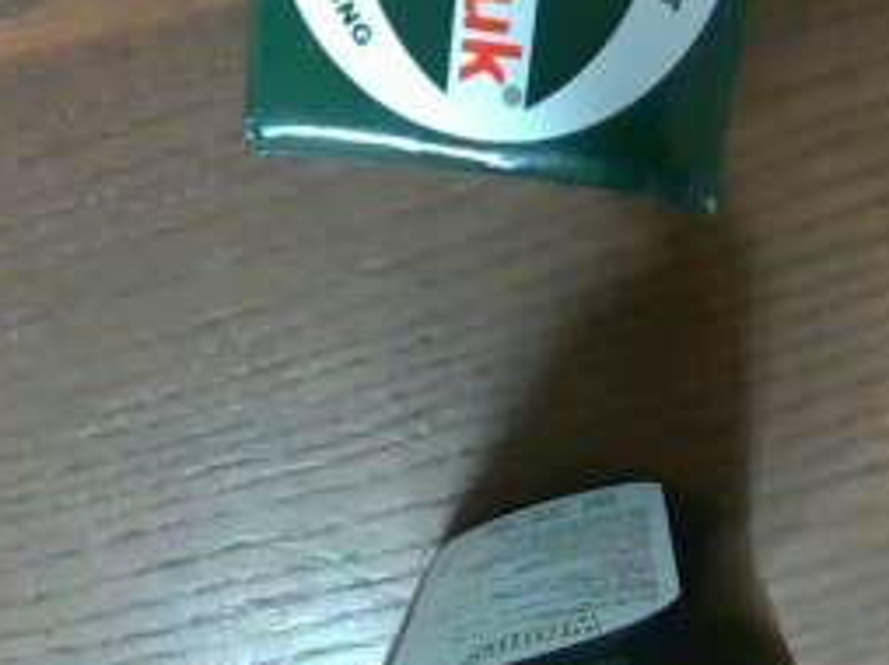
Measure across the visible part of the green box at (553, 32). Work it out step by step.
Actual span ≈ 5.9 cm
Opposite edges: (253, 13), (735, 44)
Apparent span = √((735 − 253)² + (44 − 13)²) = 483 px
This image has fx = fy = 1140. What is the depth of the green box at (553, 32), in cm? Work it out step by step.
Depth = focal length × actual span / apparent span = 1140 × 5.9 / 483 = 13.9 cm
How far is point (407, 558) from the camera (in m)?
0.186
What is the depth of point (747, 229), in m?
0.169
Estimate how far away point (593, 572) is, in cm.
13.9
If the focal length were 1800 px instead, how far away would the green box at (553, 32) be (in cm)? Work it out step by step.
Depth = focal length × actual span / apparent span = 1800 × 5.9 / 483 = 22.0 cm
